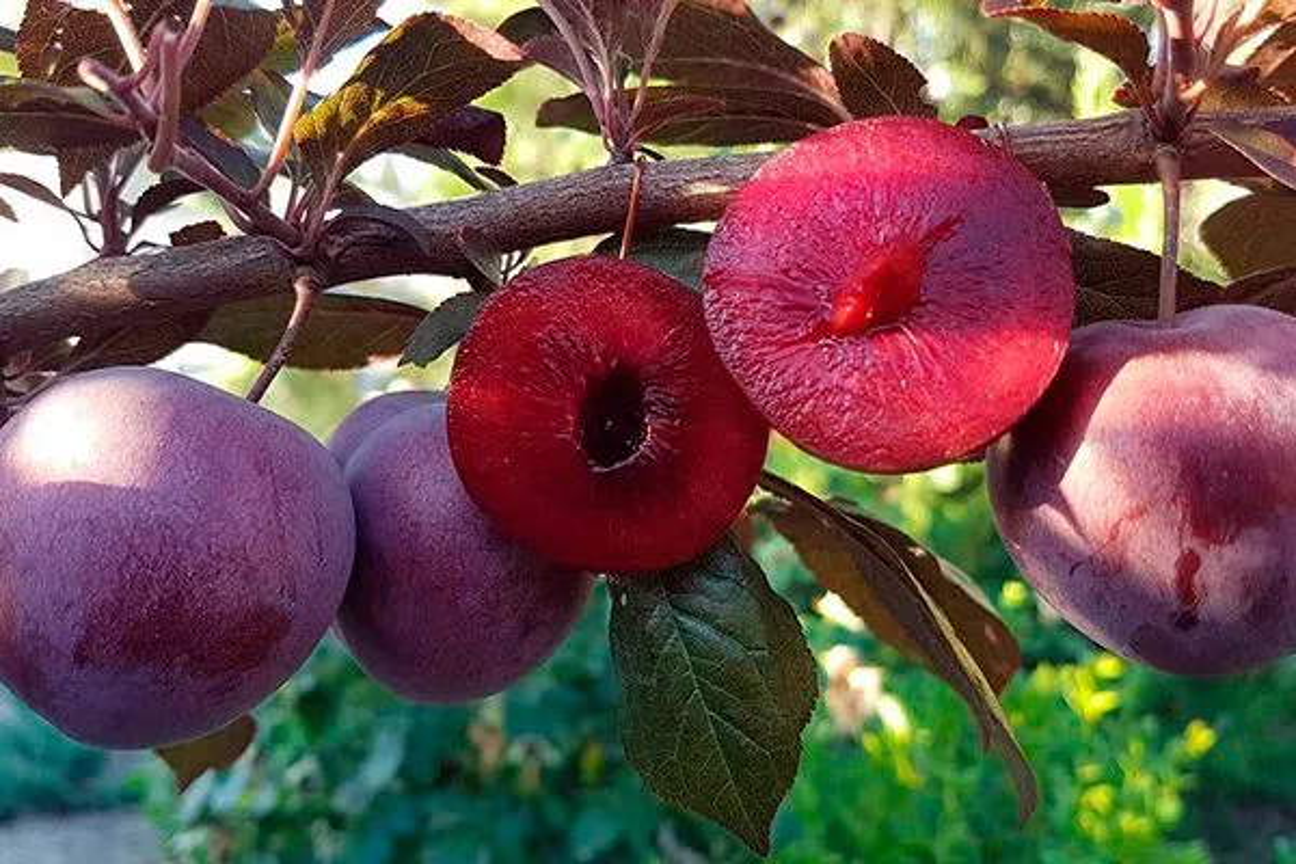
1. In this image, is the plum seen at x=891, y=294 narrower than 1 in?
No.
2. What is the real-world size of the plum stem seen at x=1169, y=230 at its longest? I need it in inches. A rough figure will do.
1
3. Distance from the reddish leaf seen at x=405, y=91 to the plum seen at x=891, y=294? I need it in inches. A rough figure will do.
3
